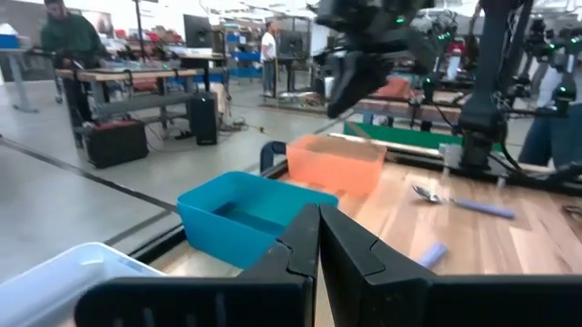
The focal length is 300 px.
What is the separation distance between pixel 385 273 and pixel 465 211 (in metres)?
0.535

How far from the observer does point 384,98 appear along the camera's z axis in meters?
1.760

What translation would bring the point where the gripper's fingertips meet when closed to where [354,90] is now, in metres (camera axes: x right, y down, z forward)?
(0.061, -0.107, 0.233)

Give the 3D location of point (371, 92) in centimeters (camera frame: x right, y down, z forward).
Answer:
(9.3, -8.8, 34.8)

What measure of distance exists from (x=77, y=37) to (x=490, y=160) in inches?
154.10

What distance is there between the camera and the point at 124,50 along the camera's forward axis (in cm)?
360.4

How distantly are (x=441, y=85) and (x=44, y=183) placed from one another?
124.68 inches

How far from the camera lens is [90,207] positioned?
2102 mm

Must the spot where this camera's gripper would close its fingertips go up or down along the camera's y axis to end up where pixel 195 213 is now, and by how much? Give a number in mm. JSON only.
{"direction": "down", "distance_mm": 38}

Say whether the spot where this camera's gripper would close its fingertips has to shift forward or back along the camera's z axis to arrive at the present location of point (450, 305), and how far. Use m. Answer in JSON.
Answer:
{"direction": "back", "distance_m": 0.074}

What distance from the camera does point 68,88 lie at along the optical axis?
121.18 inches

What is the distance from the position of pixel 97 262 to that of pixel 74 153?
353.1 centimetres

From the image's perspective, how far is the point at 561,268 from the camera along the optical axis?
375 mm

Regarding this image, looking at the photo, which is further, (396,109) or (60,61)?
(60,61)

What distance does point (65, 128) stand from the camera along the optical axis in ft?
12.832

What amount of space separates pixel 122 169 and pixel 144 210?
3.042 feet

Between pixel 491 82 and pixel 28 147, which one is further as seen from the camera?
pixel 28 147

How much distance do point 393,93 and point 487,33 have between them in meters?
1.276

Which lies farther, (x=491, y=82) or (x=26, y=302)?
(x=491, y=82)

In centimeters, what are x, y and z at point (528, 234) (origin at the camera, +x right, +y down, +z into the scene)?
(36.0, 10.5, 44.5)

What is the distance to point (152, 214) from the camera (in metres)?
2.045

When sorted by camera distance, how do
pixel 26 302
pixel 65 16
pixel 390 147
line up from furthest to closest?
pixel 65 16 > pixel 390 147 > pixel 26 302

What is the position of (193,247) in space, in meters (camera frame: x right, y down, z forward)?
(-0.131, 0.107, 0.387)

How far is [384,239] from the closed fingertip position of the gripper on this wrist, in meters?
0.346

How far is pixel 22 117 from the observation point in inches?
167.48

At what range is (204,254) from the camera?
377mm

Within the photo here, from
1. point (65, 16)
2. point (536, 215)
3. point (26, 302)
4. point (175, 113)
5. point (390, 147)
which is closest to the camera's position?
point (26, 302)
